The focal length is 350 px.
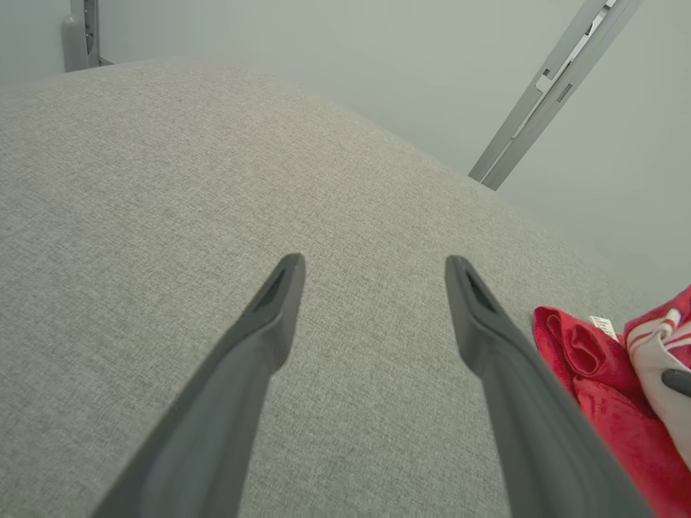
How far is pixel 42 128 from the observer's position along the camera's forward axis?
245 millimetres

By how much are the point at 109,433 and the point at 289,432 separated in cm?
7.8

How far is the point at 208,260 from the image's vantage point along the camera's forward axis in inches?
8.46

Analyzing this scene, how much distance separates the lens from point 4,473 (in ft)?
0.444

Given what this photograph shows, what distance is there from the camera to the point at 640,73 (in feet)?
1.856

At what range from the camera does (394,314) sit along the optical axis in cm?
23.2

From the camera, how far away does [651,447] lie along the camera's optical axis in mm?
193

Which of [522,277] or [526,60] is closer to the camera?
[522,277]

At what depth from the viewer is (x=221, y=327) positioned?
0.192m

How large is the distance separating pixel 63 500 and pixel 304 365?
111 millimetres

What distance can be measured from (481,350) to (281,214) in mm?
206

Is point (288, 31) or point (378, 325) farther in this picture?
point (288, 31)

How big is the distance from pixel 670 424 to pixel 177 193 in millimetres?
340

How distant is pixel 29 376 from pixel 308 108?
0.357 m

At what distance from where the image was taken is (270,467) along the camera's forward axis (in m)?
0.163

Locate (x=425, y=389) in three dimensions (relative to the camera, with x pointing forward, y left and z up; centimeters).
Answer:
(20.5, -4.7, -7.6)

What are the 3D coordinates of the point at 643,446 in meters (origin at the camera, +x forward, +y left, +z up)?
(0.194, -0.176, -0.112)

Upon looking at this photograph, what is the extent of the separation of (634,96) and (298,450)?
796 millimetres

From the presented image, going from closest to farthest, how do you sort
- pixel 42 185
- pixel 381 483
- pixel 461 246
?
1. pixel 381 483
2. pixel 42 185
3. pixel 461 246

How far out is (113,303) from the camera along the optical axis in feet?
0.603

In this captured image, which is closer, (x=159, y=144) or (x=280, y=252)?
(x=280, y=252)

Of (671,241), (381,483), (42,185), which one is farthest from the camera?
(671,241)

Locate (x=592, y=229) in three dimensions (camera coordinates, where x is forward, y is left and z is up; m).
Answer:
(0.746, -0.555, 0.067)
